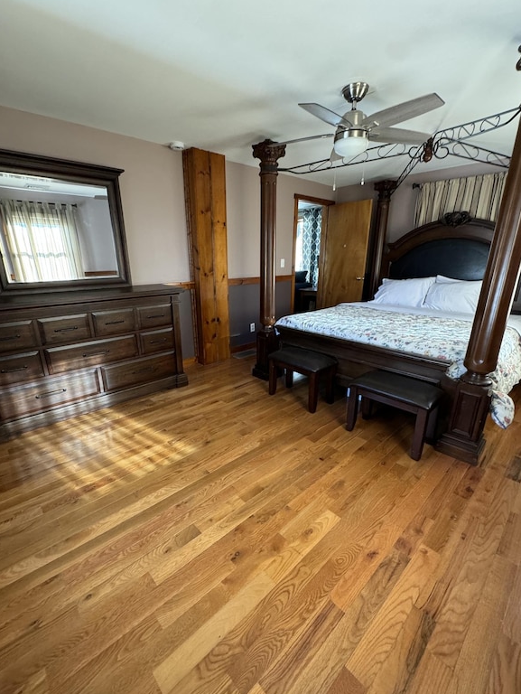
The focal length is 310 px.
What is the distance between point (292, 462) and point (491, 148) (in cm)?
392

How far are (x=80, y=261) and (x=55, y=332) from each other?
0.75 meters

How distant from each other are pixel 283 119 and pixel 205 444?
270 centimetres

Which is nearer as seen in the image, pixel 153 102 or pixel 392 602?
pixel 392 602

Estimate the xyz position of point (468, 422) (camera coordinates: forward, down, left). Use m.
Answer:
(2.02, 0.50, -1.36)

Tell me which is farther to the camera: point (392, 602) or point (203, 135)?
point (203, 135)

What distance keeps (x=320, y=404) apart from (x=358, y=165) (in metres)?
3.05

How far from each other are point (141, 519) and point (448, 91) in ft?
11.1

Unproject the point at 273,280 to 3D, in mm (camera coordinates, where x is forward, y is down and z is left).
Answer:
(3220, -690, -128)

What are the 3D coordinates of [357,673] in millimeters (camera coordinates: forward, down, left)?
(994, 1082, -319)

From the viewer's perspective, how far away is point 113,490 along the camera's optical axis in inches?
69.3

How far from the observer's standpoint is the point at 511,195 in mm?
1681

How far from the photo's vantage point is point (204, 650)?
1.05 metres

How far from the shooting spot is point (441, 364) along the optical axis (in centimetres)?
216

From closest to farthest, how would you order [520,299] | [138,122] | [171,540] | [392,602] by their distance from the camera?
[392,602] → [171,540] → [138,122] → [520,299]

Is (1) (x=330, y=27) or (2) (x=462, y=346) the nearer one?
(1) (x=330, y=27)

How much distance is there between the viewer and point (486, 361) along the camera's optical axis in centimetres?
189

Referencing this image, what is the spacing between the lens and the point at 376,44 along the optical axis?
1722 mm

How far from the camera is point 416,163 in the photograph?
3660mm

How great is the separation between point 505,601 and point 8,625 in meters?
1.92

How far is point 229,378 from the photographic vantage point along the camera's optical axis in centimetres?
334

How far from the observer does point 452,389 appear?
83.5 inches

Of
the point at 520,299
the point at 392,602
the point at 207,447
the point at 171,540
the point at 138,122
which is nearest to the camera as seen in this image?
the point at 392,602
